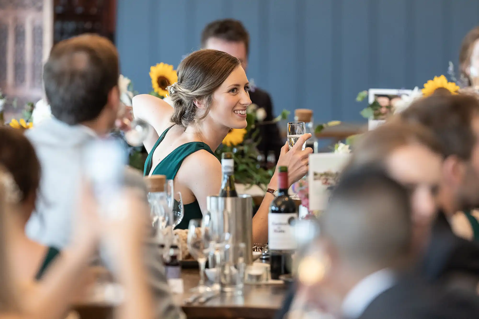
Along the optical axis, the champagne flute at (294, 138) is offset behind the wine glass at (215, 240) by 2.0 feet.
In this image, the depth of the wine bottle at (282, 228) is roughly 7.9 feet.
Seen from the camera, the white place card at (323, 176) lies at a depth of 7.7 feet.
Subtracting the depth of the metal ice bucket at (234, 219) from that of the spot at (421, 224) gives -2.9 feet.
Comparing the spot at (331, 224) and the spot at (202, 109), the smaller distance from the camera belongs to the spot at (331, 224).
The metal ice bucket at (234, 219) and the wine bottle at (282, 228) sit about 0.4 feet from each other.
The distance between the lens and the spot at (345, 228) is 5.1 feet.
